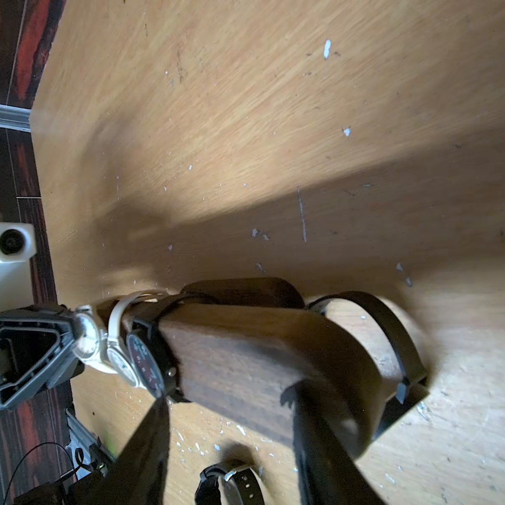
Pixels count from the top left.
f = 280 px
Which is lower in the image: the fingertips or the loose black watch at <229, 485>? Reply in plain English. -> The loose black watch at <229, 485> is lower in the image.
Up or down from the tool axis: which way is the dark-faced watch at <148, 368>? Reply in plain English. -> In the gripper's frame, pointing straight at the dark-faced watch at <148, 368> requires the gripper to move down.
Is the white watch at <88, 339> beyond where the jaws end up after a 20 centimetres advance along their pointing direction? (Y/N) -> N
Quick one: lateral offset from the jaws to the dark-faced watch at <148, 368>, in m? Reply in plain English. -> I need to move sideways to line up with the dark-faced watch at <148, 368>, and the move is 0.040 metres left.
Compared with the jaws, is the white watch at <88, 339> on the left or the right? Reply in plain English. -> To line up with the white watch at <88, 339>, the gripper must shift left.
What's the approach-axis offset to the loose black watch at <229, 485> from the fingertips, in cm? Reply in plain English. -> Looking down the gripper's axis, the fingertips are behind the loose black watch at <229, 485> by 6.4 centimetres.
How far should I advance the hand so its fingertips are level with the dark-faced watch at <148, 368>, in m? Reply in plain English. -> The approach depth from the fingertips to the dark-faced watch at <148, 368> is about 0.044 metres.
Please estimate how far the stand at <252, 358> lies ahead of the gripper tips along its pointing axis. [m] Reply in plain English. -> Counting only the direction the gripper points, the stand at <252, 358> is ahead of the jaw tips by 0.013 metres.
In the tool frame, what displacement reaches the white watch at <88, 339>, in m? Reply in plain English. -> In gripper coordinates, the offset from the fingertips to the white watch at <88, 339> is 0.098 metres left, 0.054 metres down and 0.090 metres forward.
